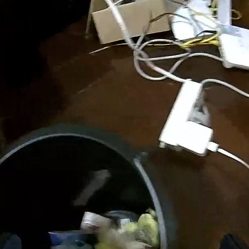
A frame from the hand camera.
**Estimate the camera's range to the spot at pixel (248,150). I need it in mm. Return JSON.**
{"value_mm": 417}

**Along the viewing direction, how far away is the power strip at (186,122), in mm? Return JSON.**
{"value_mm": 414}

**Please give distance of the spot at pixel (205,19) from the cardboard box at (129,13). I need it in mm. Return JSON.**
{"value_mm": 207}

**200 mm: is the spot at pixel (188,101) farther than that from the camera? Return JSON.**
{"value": true}

